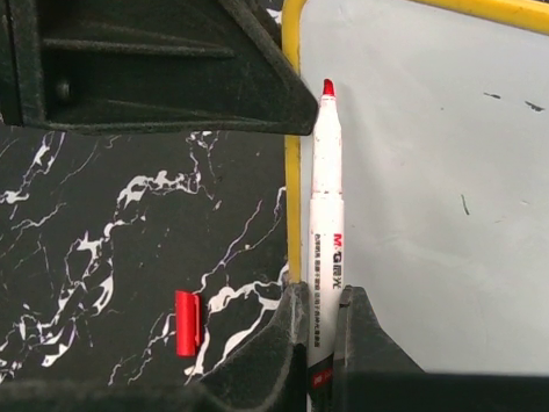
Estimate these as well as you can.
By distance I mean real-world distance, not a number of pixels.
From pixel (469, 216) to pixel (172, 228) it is 0.240 metres.
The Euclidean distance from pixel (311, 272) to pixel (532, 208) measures 0.070 metres.
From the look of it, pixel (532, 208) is 0.143 metres from the camera.
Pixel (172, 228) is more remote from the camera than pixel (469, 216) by 0.199 metres.
